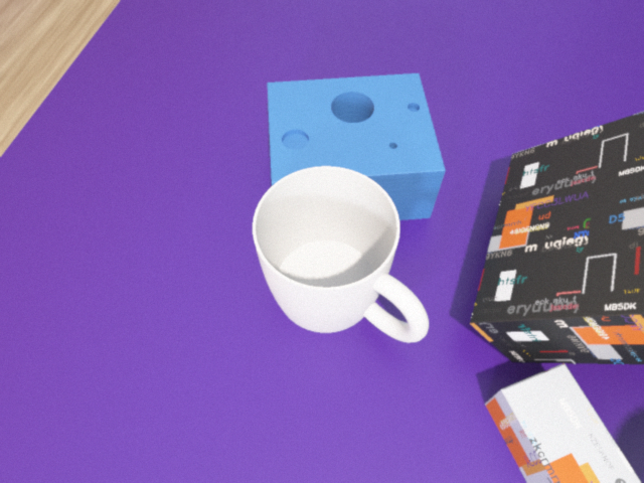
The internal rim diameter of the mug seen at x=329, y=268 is 7 cm.
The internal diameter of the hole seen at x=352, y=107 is 3 cm.
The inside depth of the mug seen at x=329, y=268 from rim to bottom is 6 cm.
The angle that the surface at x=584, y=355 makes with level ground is 90 degrees.
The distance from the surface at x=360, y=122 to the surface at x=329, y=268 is 9 cm.
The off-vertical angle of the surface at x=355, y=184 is 1 degree.
